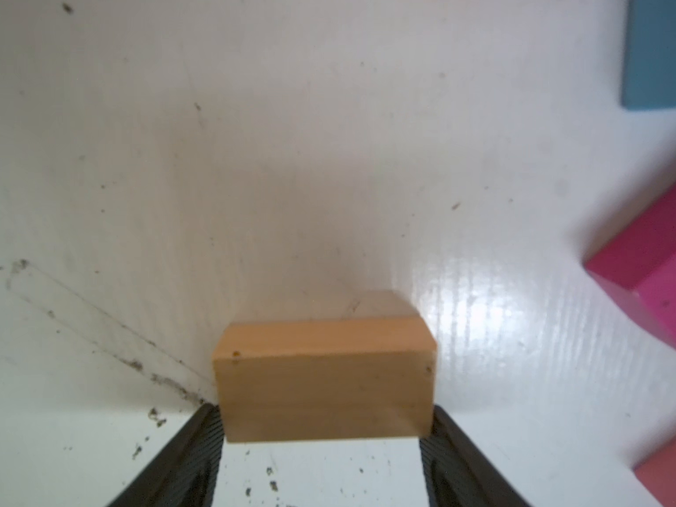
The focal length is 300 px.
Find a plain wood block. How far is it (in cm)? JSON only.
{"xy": [311, 379], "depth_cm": 7.8}
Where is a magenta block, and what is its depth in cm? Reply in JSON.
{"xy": [670, 270], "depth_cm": 6.7}
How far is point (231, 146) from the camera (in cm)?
7.3
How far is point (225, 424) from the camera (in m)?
0.083
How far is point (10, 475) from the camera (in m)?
0.110
